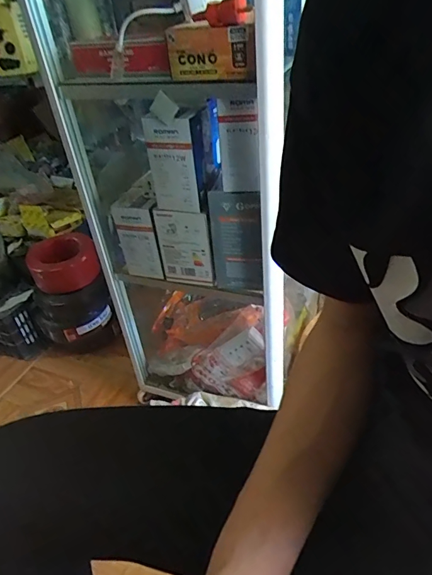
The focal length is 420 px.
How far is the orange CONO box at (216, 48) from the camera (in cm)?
55.9
